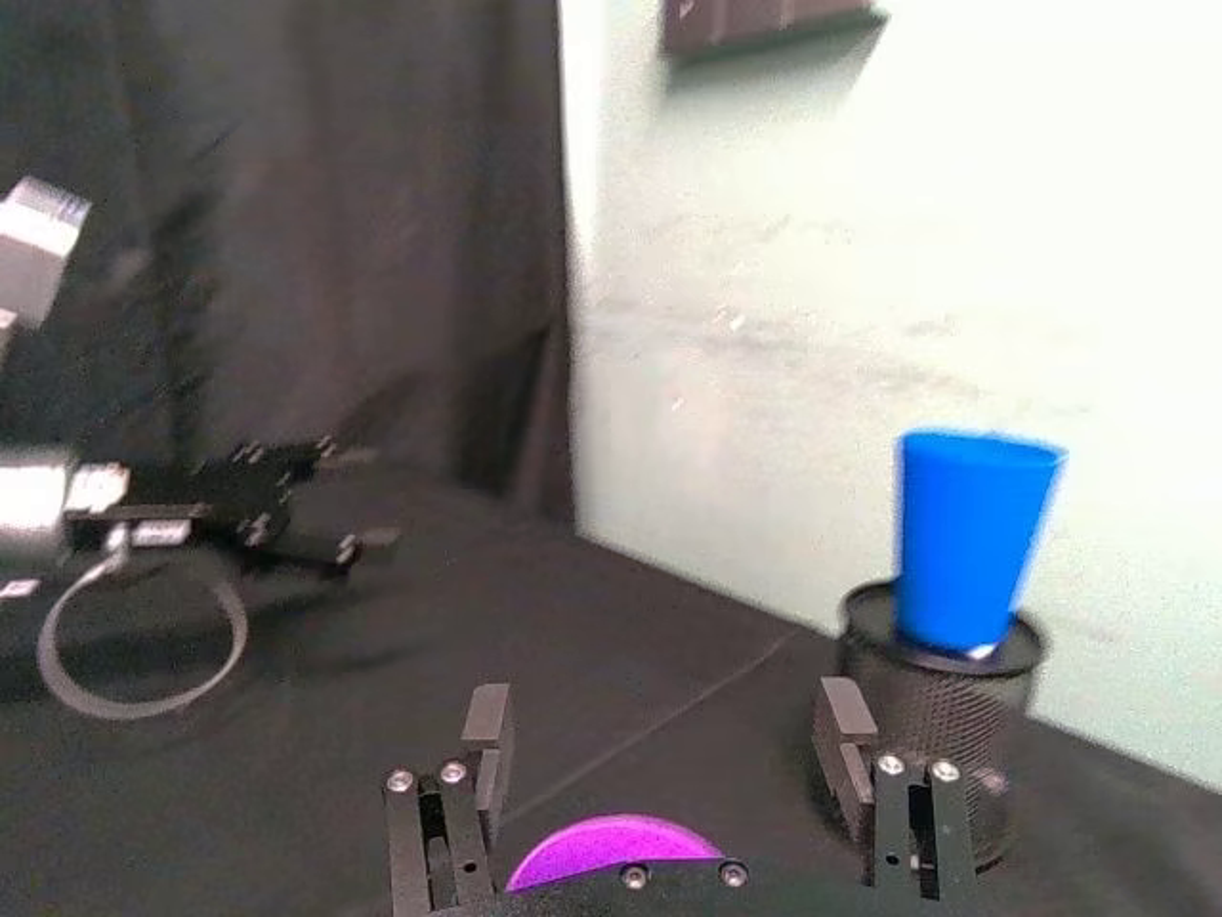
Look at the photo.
how long is the blue cup at (974, 488)
Use centimeters.
Answer:
9.6
